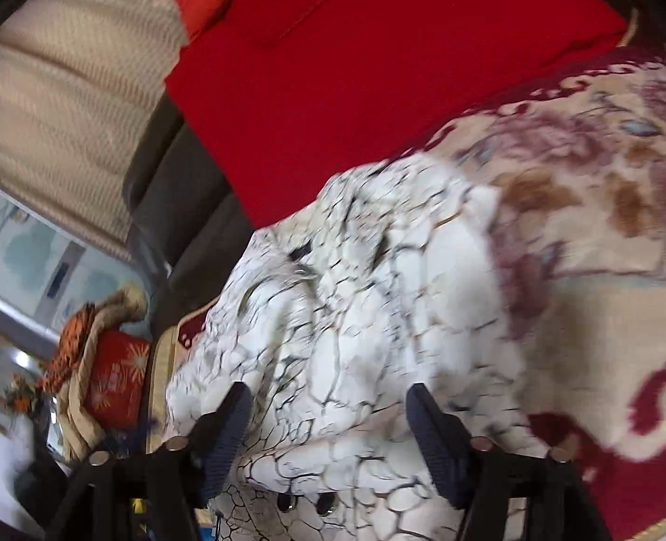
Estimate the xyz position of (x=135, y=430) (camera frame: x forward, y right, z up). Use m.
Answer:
(0.576, -0.565, -0.433)

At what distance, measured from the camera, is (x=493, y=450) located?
6.2 centimetres

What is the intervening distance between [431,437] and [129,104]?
1.056 metres

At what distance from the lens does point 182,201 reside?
2.055 ft

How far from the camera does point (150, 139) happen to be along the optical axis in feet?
1.942

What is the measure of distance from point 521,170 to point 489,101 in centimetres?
16.6

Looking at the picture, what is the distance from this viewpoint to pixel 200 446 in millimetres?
67

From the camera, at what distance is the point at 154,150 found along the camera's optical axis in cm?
60.6

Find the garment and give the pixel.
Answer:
[367,307]

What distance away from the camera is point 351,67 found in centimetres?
35.1

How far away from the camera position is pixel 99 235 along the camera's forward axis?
982 mm

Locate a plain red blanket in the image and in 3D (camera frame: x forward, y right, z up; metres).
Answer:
(367,96), at (0.361, 0.051, 0.256)

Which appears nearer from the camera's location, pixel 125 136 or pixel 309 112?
pixel 309 112

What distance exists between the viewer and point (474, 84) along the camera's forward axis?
28.5cm

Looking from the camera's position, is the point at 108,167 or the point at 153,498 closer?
the point at 153,498

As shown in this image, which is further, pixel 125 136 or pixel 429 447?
pixel 125 136

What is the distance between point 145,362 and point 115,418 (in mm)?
204

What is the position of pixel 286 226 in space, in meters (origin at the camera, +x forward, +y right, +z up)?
(0.424, -0.069, 0.067)

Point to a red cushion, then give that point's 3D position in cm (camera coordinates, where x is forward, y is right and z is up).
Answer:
(115, 381), at (59.9, -62.4, -29.4)

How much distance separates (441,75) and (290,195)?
306mm
